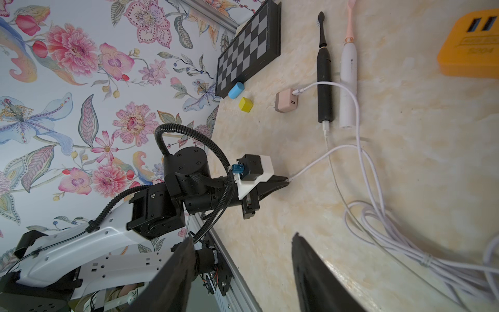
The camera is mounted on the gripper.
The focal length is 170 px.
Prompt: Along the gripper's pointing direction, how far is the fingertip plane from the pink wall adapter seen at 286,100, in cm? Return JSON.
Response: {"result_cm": 32.1}

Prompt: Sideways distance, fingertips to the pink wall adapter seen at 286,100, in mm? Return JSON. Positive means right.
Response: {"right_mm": 90}

